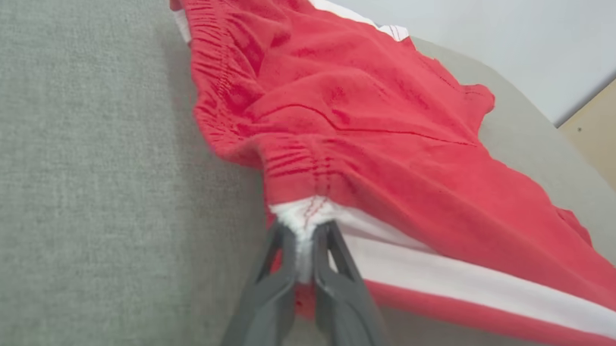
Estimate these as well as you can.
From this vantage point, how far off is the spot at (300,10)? roughly 0.254 metres
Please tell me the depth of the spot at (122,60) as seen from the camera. roughly 0.184 metres
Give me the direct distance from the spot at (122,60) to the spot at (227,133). roughly 0.073 metres
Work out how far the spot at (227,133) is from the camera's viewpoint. roughly 0.163 metres
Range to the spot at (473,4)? roughly 0.776 metres
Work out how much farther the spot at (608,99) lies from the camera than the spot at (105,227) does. roughly 0.998 metres
